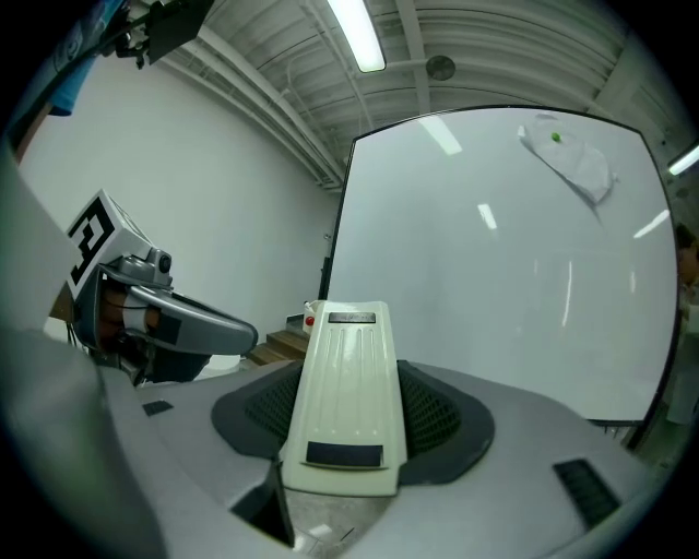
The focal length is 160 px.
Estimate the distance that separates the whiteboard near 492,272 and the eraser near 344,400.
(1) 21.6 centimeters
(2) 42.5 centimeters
2
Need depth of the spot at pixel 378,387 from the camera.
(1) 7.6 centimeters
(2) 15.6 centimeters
1
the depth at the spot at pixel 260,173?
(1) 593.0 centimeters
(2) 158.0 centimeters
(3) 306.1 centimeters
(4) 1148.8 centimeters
2
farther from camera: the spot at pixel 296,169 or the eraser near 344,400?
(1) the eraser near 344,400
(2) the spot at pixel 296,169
2
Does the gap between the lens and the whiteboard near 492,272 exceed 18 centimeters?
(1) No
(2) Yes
2
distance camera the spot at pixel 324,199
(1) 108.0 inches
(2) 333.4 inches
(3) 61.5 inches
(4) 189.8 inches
1
